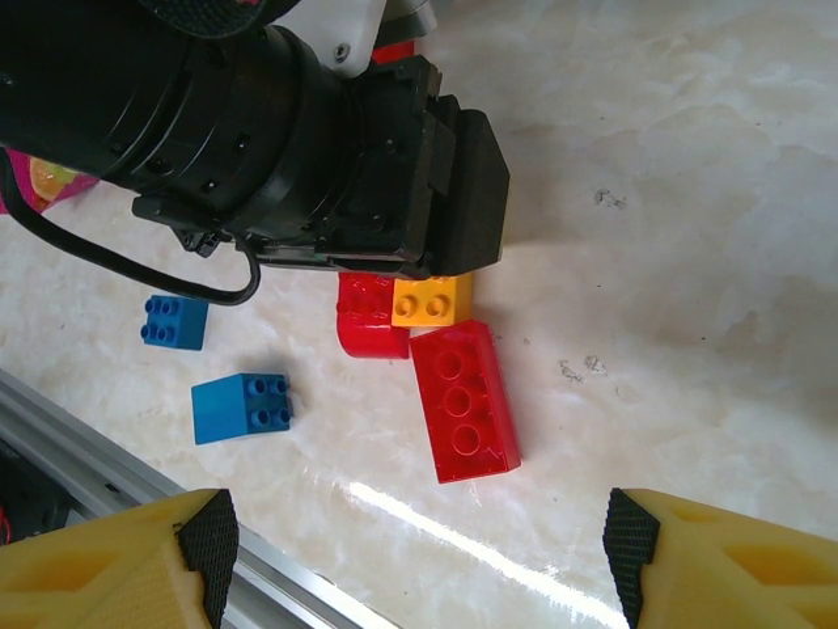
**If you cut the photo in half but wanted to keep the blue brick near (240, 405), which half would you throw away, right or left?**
right

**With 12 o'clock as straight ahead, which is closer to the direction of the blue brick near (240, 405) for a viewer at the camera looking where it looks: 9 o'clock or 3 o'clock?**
9 o'clock

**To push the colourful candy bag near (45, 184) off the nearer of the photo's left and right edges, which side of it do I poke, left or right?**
right

